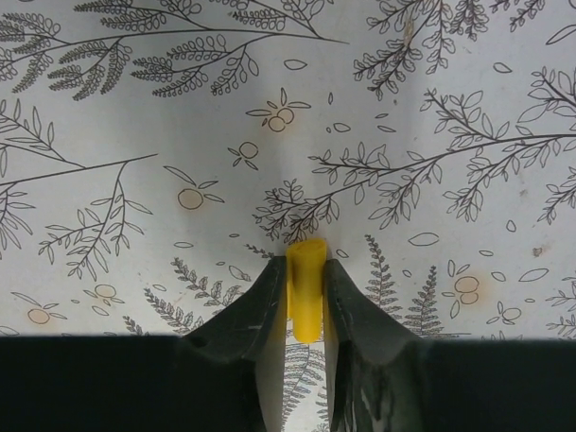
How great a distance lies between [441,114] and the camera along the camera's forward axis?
4.89 inches

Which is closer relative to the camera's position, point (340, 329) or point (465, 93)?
point (340, 329)

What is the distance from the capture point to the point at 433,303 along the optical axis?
15.6 centimetres

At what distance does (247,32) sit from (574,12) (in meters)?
0.092

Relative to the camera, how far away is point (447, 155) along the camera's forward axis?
0.426ft

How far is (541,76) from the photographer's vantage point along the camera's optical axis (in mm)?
117

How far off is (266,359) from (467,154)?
0.315 ft

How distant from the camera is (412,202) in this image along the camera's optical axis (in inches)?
5.43

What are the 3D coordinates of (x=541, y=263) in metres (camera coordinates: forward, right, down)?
(0.145, 0.093, 0.017)

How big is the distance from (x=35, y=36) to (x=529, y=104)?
0.149 meters

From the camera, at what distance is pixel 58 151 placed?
139 millimetres

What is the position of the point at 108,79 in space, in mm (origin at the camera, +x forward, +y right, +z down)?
(127, -55, -42)

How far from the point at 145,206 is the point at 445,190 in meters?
0.104

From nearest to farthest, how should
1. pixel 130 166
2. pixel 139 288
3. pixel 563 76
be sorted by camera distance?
pixel 563 76 → pixel 130 166 → pixel 139 288

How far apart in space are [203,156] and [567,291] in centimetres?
14.3

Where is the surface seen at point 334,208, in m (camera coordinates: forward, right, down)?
(0.141, 0.016, -0.003)

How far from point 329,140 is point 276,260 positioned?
0.144 feet

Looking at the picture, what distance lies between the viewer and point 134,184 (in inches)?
5.61

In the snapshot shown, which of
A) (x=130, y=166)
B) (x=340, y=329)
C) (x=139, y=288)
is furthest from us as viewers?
(x=139, y=288)

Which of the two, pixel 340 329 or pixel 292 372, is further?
pixel 292 372

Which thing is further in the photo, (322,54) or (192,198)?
(192,198)

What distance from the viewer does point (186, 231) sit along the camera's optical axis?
14.9 centimetres

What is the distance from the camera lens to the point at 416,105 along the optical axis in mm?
124
